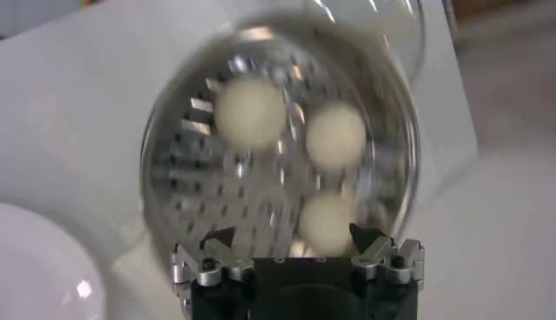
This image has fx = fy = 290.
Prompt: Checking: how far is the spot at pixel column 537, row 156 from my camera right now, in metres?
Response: Depth: 0.657 m.

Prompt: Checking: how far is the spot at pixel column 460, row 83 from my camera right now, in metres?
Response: Depth: 0.674 m.

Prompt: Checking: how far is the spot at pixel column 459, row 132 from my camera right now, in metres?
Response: Depth: 0.687 m.

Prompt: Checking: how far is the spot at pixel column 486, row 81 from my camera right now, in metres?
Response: Depth: 1.085 m.

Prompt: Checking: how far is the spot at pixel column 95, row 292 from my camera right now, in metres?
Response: Depth: 0.394 m.

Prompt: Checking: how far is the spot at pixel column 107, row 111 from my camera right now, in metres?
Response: Depth: 0.393 m.

